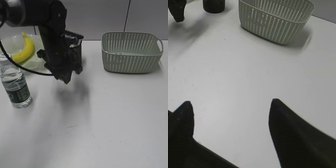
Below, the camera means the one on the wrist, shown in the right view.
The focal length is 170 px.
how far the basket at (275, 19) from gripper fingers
39.4 centimeters

